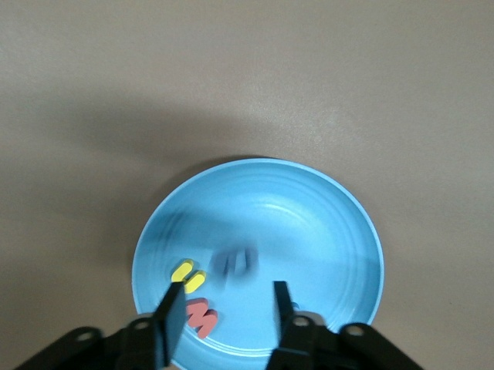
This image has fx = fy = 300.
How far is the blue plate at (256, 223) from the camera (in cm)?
23.0
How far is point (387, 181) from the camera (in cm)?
24.6
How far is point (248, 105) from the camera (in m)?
0.230
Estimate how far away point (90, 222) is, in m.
0.241
